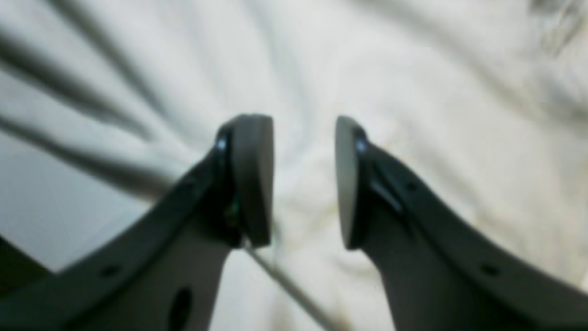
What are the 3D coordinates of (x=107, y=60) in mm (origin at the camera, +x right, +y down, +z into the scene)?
(-107, -61, 183)

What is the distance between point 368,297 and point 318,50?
15.4 cm

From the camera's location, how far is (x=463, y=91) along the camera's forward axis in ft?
0.69

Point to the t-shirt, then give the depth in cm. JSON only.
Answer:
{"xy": [422, 70], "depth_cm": 21.0}

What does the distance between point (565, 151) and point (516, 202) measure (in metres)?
0.06

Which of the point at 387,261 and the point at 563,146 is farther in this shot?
the point at 563,146

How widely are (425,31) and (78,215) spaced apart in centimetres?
24.2

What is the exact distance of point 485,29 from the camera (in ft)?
0.72

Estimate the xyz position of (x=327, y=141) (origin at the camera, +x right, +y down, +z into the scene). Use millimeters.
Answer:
(20, -15, 191)

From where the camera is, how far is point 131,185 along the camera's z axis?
174 millimetres

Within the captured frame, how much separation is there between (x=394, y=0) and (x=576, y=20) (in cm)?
14.9

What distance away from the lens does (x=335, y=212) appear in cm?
18.4

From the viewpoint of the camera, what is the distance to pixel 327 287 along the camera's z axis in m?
0.18

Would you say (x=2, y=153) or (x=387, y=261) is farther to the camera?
(x=2, y=153)

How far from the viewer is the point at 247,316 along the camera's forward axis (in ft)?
0.56

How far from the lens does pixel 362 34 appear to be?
0.685ft

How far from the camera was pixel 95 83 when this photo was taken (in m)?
0.18
